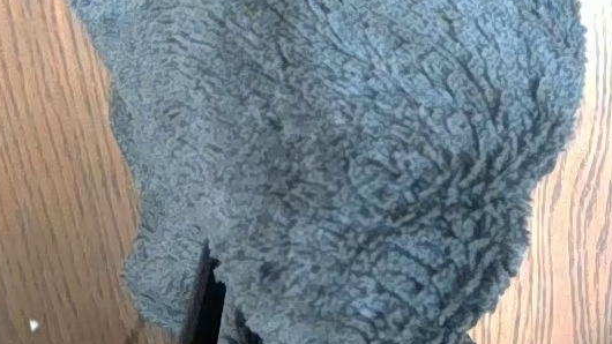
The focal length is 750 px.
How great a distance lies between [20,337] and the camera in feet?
1.671

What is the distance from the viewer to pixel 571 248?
527 mm

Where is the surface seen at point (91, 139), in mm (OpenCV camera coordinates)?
(-135, -20, 462)

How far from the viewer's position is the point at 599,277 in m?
0.540

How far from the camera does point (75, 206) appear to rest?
47.7cm

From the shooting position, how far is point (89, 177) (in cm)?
47.1

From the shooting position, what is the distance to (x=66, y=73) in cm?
44.6

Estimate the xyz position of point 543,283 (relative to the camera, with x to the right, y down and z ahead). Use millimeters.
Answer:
(165, 79, 536)

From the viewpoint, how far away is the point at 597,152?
501 mm

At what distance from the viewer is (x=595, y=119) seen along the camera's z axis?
0.492 metres

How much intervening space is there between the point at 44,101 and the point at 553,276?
363 mm

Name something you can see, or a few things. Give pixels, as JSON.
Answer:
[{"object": "cloth", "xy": [323, 80]}]
